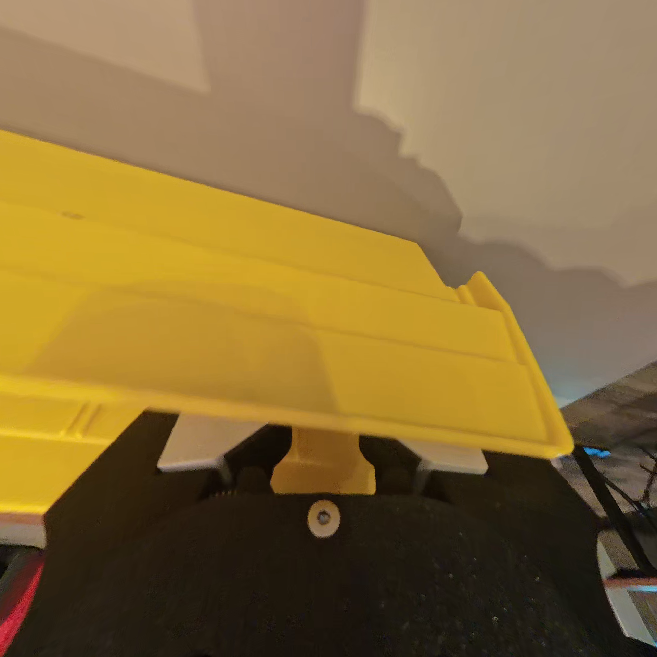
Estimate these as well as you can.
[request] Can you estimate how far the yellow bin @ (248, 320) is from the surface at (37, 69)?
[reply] Approximately 11.6 centimeters.
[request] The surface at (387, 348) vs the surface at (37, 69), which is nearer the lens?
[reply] The surface at (387, 348).
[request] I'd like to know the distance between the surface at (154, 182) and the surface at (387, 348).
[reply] Approximately 10.3 centimeters.
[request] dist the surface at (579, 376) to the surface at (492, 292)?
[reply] Approximately 18.7 centimeters.
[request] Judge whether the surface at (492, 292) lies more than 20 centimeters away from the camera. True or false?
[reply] False.
